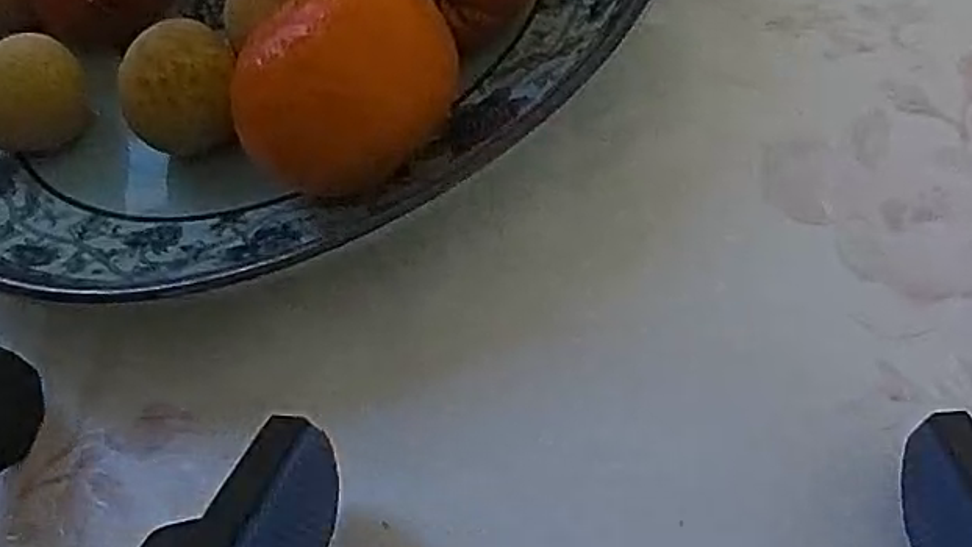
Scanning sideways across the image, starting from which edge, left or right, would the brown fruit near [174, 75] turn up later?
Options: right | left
right
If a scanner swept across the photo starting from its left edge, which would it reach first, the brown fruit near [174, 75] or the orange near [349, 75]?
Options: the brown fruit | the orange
the brown fruit
